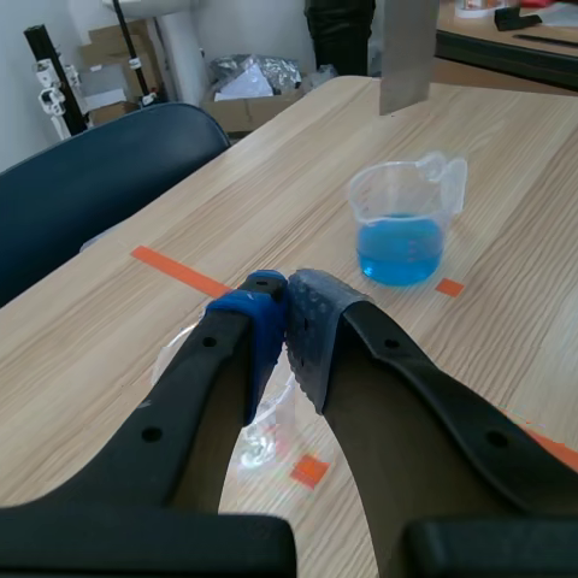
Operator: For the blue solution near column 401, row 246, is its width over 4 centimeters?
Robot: yes
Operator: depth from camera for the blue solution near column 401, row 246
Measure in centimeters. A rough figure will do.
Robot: approximately 41 centimeters
